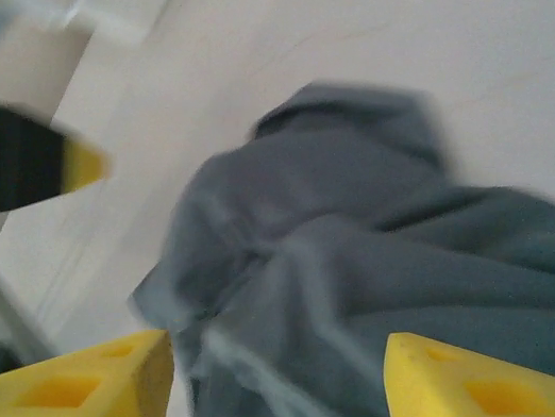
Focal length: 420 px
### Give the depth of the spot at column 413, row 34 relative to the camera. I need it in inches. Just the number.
12.8

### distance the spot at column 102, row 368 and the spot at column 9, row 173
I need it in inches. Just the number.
7.8

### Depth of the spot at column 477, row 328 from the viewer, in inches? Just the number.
7.5

